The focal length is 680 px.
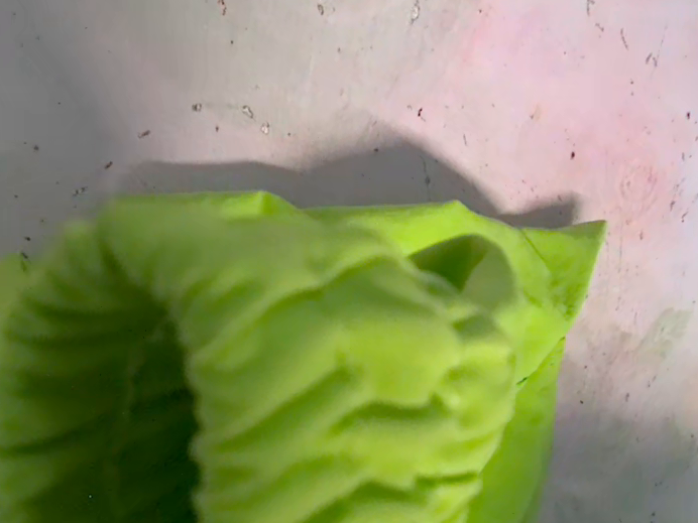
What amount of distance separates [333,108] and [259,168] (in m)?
0.041

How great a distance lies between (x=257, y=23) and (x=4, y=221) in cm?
11.6

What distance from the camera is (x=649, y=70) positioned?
414 mm

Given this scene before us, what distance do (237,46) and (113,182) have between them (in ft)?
0.221

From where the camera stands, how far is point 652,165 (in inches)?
16.73

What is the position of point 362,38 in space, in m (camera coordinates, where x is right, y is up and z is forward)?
(0.002, 0.080, 0.301)

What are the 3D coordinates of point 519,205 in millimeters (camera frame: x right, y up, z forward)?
(80, 22, 364)

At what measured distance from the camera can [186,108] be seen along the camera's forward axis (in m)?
0.254

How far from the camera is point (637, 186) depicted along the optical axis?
16.51 inches

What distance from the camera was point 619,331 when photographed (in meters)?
0.423

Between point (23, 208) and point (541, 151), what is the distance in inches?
9.88

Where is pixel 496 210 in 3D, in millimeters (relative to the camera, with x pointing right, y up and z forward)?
(67, 19, 355)

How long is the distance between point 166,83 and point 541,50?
0.631ft

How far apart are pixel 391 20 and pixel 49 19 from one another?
14.1 centimetres

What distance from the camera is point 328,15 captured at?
0.952ft

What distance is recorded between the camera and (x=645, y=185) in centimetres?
42.3

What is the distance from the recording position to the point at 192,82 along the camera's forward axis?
25.6 cm

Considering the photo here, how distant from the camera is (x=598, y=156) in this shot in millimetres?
397
